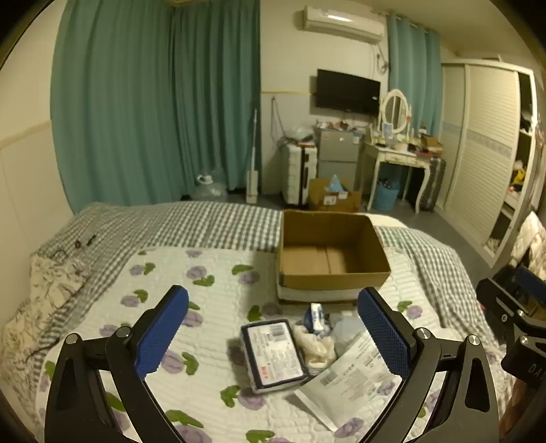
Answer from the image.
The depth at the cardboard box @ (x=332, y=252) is 1.8 ft.
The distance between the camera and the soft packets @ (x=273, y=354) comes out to 0.9 ft.
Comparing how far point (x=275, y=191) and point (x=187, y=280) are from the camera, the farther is point (x=275, y=191).
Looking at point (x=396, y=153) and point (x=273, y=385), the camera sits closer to point (x=273, y=385).
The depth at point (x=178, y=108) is 5.9 ft.
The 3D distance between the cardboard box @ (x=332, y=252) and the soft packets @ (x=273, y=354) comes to 1.1 ft.
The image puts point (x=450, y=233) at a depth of 5.7 ft.
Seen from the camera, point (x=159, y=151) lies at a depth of 5.3 ft.
